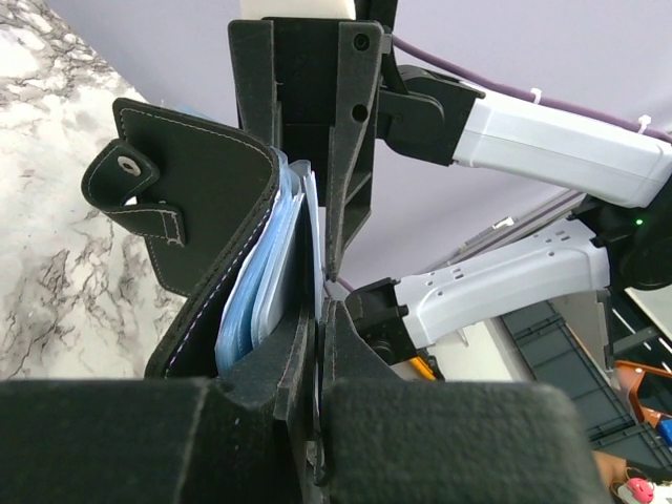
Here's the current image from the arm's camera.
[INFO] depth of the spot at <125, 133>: 6.2 inches
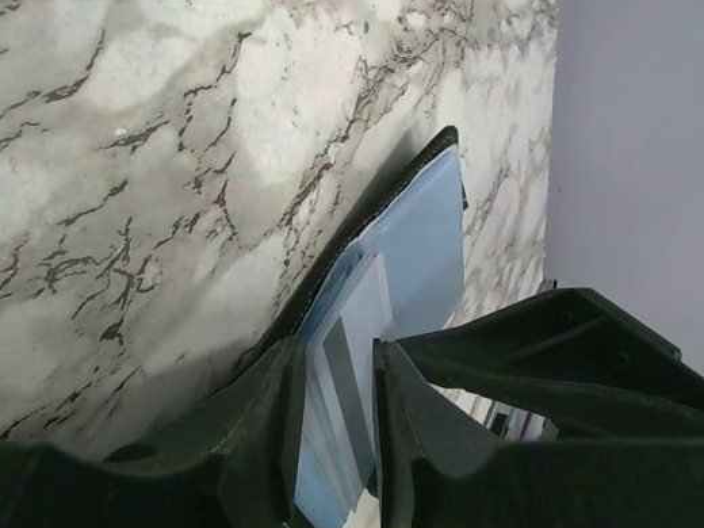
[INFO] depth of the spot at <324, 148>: 6.7 inches
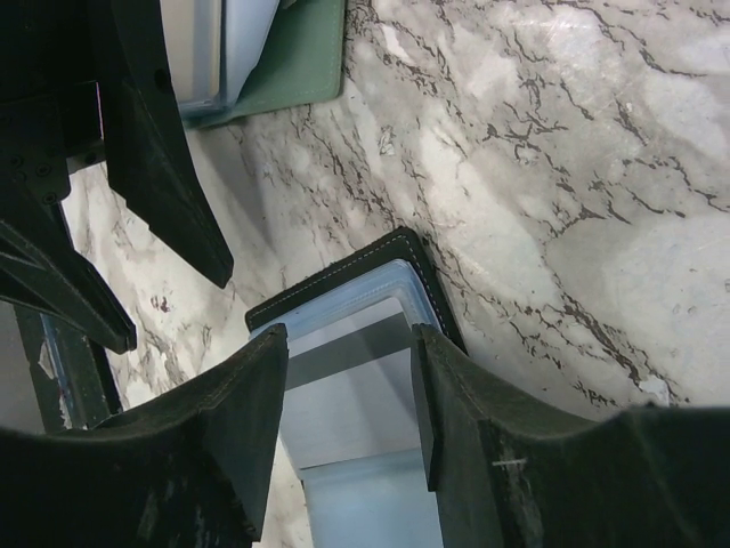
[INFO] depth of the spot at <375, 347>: 6.6 inches
